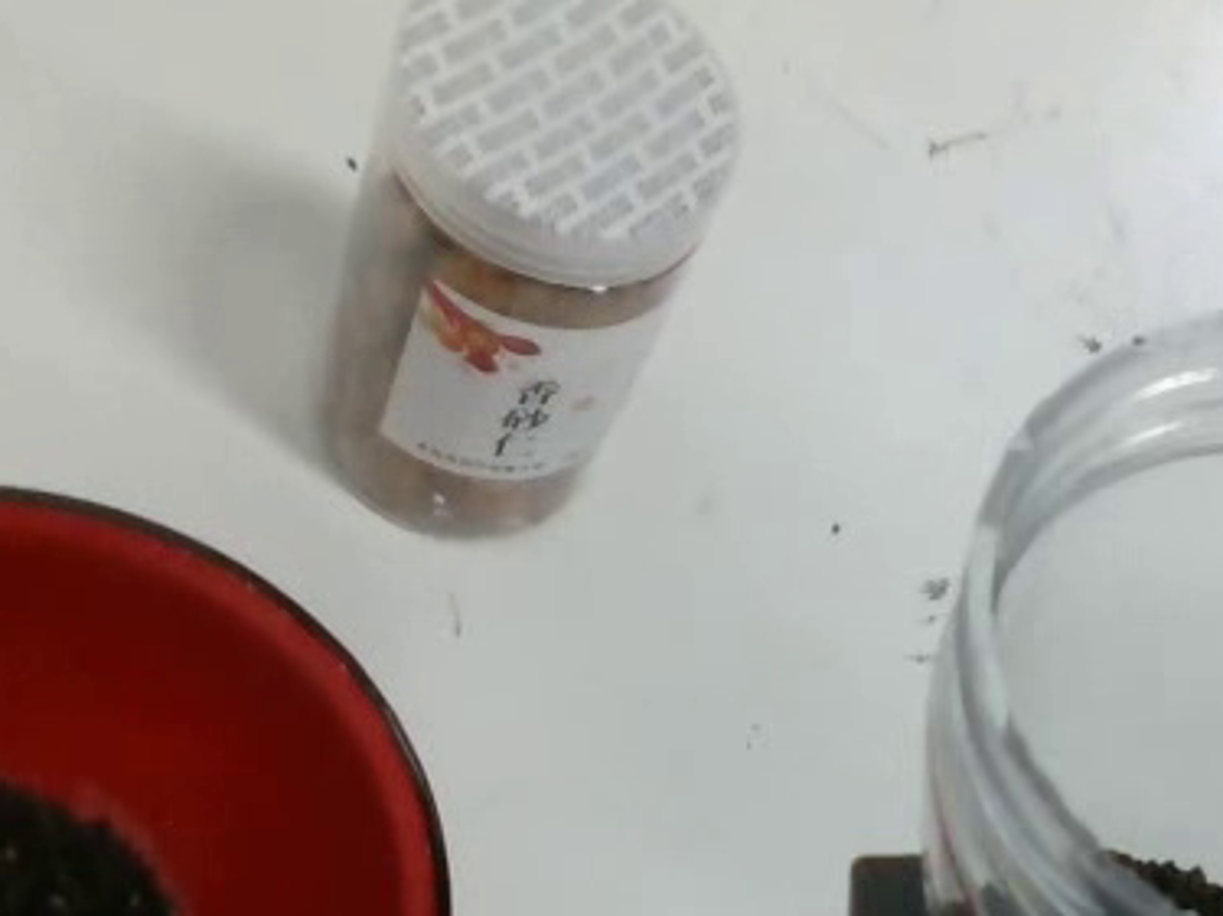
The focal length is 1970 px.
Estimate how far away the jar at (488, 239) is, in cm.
38.8
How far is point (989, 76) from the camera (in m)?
0.577
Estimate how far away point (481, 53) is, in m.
0.360
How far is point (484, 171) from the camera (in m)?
0.350
